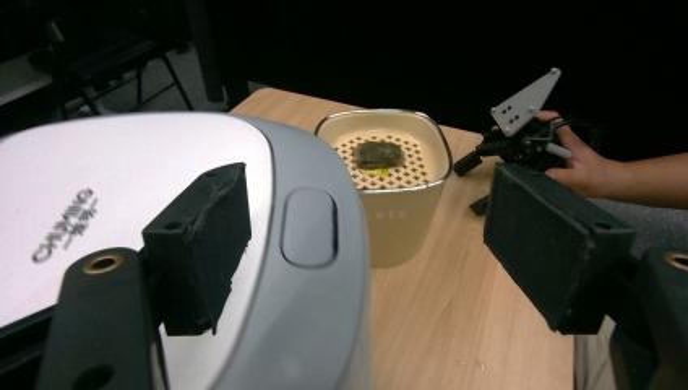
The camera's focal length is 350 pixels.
[request] Compare the depth of the spot at pixel (x=434, y=195) and the spot at pixel (x=190, y=281); which is closer to the camera?
[reply] the spot at pixel (x=190, y=281)
[request] Locate the white lid and estimate the distance from the camera (centimetres).
[reply] (x=122, y=187), 14.9 cm
